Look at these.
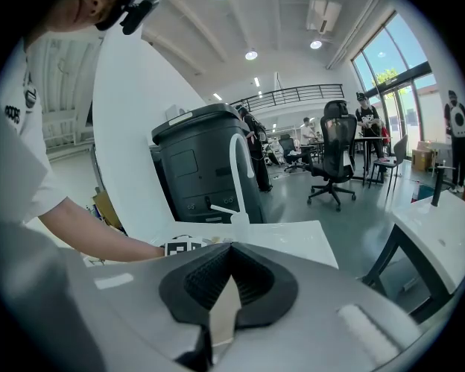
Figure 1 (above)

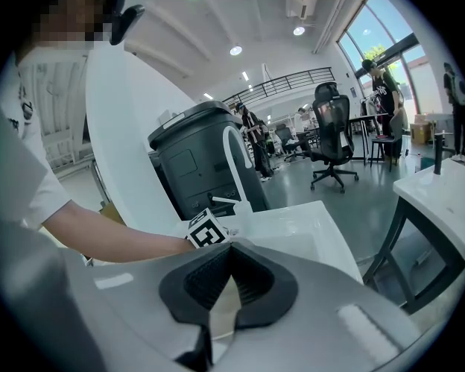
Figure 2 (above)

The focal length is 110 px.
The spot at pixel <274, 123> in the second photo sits 505 cm from the camera.
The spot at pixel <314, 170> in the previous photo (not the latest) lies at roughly 120 cm from the camera.
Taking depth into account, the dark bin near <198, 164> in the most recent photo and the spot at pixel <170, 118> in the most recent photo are 167 cm apart.
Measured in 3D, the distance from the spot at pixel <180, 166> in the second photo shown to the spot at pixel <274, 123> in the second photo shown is 591 cm.
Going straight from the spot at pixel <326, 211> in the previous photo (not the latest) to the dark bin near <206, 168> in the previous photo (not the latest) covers 142 cm.
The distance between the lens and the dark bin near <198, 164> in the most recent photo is 57 cm.
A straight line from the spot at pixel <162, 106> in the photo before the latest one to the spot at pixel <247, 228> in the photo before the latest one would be 228 cm long.
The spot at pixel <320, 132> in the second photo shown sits 94 cm from the camera.
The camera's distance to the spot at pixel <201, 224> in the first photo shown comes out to 50 cm.
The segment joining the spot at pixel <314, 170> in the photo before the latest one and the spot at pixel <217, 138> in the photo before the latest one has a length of 127 cm.
